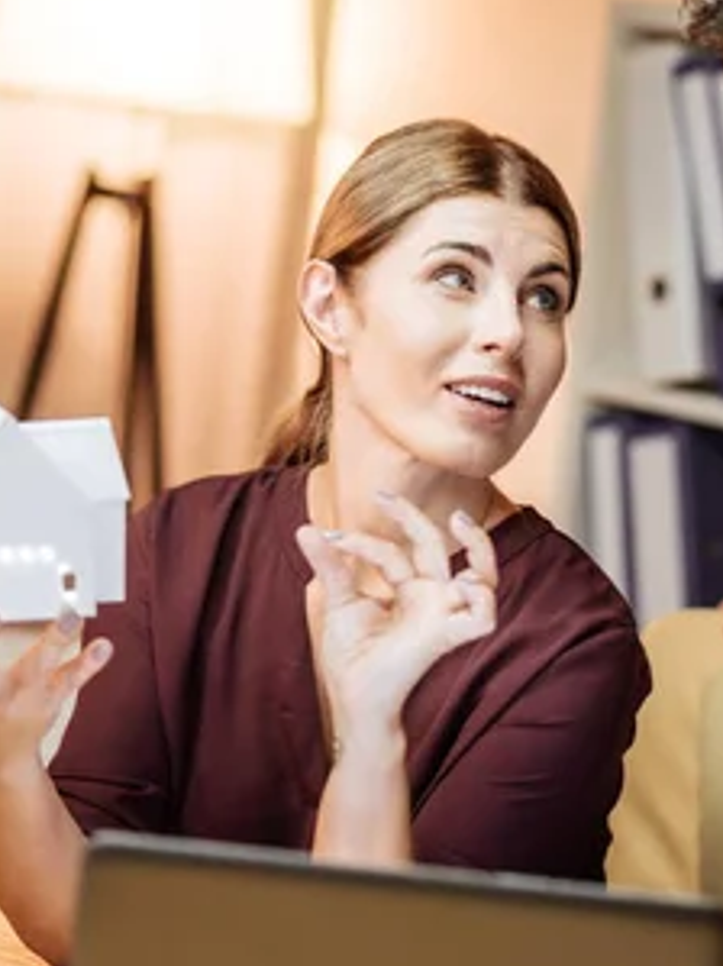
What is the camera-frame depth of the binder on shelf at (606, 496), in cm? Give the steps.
Edges: (617, 415), (621, 593)
Actual size parallel to the image plane ≈ 20.9 cm
Size in the image = sqrt((621 - 617)^2 + (593 - 415)^2) = 178 px
Focal length ≈ 3050 px
Distance from the camera = focal length * actual size / size in the image = 3050 * 20.9 / 178 = 358.1 cm
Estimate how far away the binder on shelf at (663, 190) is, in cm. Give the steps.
Edges: (641, 42), (674, 384)
Actual size parallel to the image plane ≈ 39.2 cm
Size in the image = sqrt((674 - 641)^2 + (384 - 42)^2) = 344 px
Distance from the camera = focal length * actual size / size in the image = 3050 * 39.2 / 344 = 347.6 cm
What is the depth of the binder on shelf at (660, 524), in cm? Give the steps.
Edges: (654, 427), (660, 616)
Actual size parallel to the image plane ≈ 21.8 cm
Size in the image = sqrt((660 - 654)^2 + (616 - 427)^2) = 189 px
Distance from the camera = focal length * actual size / size in the image = 3050 * 21.8 / 189 = 351.8 cm
